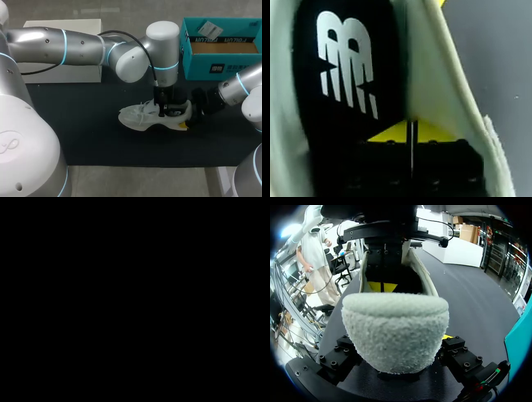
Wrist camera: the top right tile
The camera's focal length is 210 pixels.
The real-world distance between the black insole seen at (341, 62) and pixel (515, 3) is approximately 15.0 cm.
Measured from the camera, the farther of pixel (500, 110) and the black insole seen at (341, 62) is pixel (500, 110).
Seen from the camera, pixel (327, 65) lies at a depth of 11.0 cm.
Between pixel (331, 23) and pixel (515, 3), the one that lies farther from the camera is pixel (515, 3).
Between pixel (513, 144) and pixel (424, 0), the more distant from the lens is pixel (513, 144).
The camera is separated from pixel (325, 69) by 11.1 cm.
